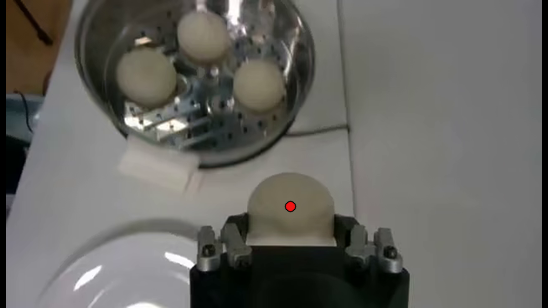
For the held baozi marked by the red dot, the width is 70 mm.
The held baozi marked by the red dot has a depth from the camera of 222 mm.
